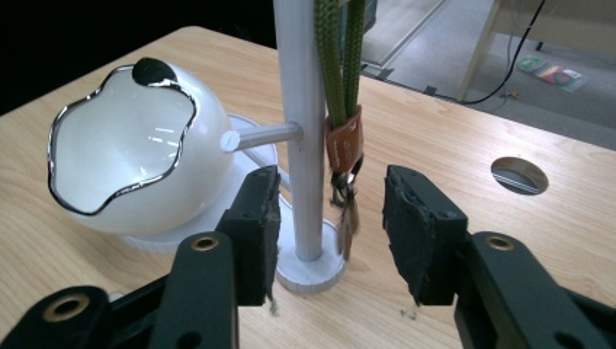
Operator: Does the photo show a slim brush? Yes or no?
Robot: no
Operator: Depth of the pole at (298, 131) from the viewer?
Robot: 13.7 cm from the camera.
